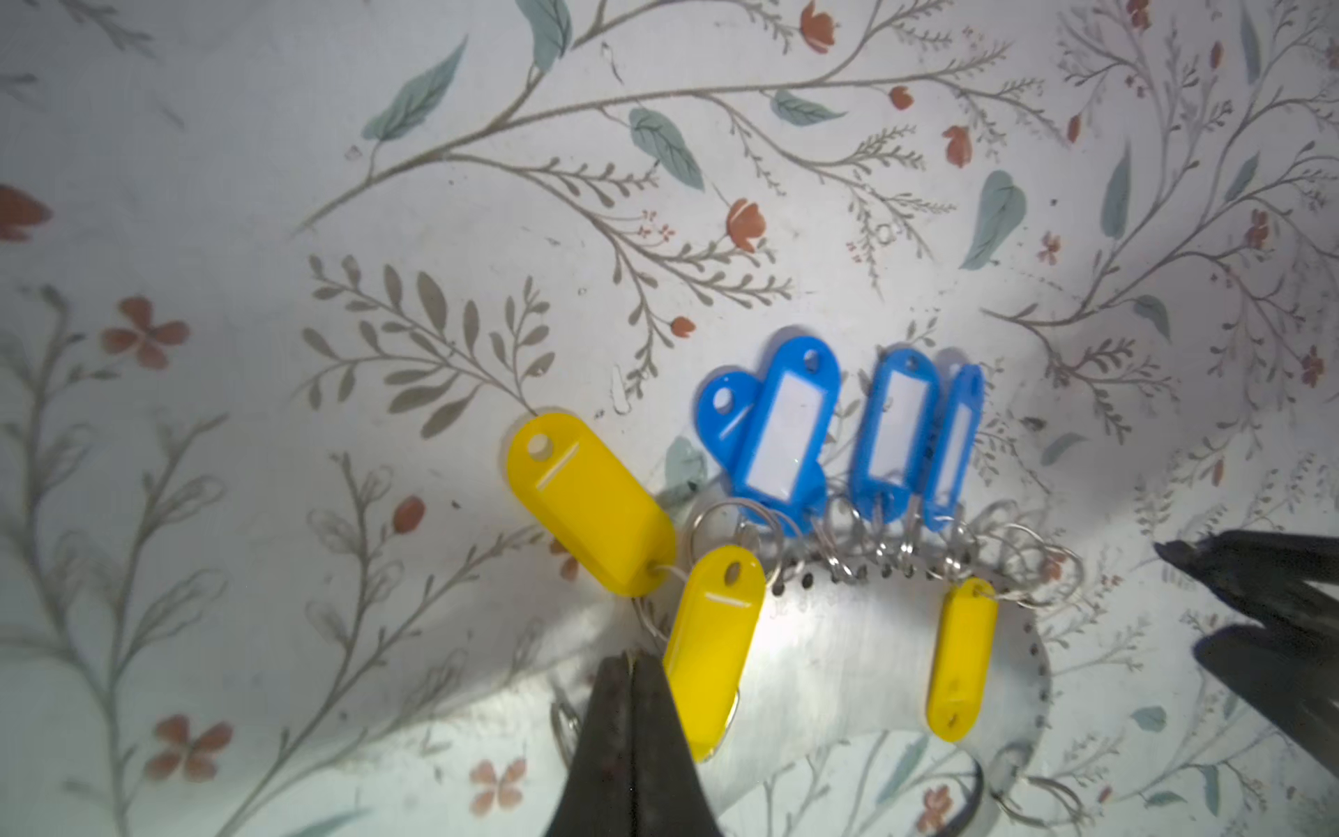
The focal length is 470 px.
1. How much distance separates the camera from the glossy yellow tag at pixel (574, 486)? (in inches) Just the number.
4.3
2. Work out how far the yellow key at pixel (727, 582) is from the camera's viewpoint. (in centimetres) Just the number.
10.8
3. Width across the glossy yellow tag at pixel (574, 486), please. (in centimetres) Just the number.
2.2
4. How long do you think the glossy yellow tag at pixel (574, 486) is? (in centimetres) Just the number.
4.9
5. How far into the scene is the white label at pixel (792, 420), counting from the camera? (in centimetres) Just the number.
12.5
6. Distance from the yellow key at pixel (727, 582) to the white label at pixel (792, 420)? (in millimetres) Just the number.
44
